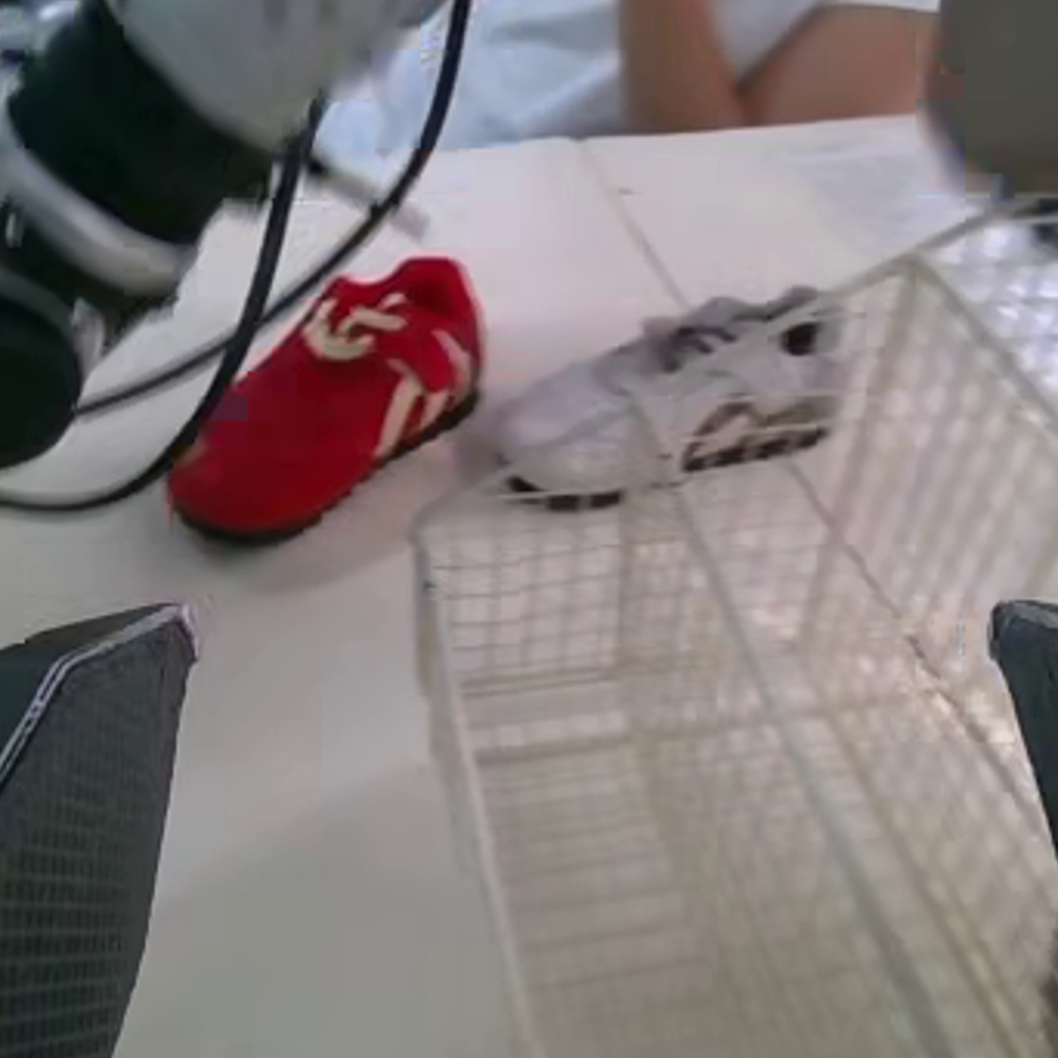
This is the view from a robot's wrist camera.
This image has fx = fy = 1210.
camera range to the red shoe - 49 centimeters
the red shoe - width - 7 centimeters
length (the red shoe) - 16 centimeters
